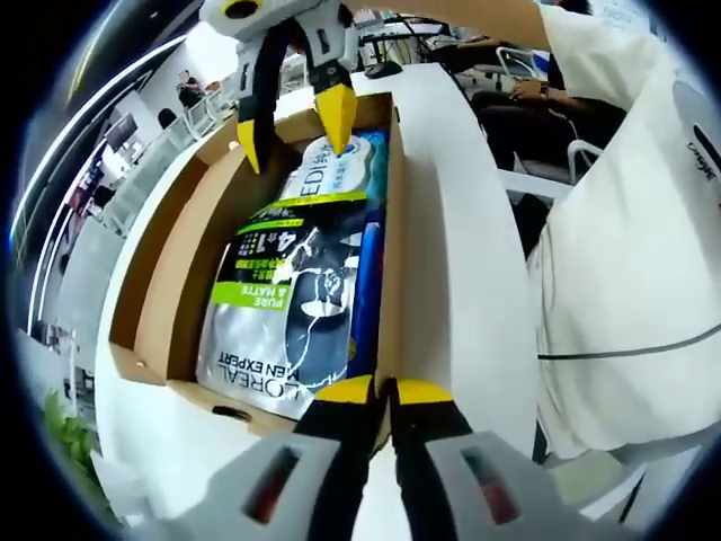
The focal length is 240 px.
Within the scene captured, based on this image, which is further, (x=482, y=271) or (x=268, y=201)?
(x=268, y=201)

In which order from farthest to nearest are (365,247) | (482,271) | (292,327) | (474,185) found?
1. (474,185)
2. (482,271)
3. (365,247)
4. (292,327)

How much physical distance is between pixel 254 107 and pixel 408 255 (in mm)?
189

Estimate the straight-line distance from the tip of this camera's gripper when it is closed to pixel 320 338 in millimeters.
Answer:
33

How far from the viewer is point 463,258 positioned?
0.203 metres

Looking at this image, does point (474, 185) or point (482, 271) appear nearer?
point (482, 271)

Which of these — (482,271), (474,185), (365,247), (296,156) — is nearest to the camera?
(365,247)

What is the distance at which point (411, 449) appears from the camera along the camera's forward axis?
57 mm

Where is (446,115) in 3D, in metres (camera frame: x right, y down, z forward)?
(0.116, -0.259, 0.311)

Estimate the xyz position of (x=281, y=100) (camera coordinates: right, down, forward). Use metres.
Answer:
(-0.292, -0.538, 0.544)

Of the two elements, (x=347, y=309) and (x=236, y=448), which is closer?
(x=347, y=309)

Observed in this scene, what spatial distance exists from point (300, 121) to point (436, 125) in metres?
0.201

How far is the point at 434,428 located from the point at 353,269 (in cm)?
10.6

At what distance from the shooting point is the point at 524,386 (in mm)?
145

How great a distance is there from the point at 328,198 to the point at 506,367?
193 mm

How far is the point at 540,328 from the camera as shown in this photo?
187 millimetres

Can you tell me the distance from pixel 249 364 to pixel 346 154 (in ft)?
0.619

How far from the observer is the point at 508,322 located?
0.170 metres

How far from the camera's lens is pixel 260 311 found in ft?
0.474

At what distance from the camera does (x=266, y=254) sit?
16.3 centimetres

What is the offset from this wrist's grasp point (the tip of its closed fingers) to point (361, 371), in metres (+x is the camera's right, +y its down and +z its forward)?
(-0.006, 0.004, 0.003)

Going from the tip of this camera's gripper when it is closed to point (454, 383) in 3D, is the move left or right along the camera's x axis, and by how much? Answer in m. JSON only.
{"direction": "right", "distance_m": 0.063}

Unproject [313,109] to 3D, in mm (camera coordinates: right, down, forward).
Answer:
(-70, -186, 214)

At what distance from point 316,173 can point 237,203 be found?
0.083 m

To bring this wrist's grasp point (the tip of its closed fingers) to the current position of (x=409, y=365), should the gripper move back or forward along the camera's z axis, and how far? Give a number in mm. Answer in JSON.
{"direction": "forward", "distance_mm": 50}

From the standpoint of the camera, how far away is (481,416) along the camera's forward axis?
14.4 cm

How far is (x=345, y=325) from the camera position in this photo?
0.440 ft
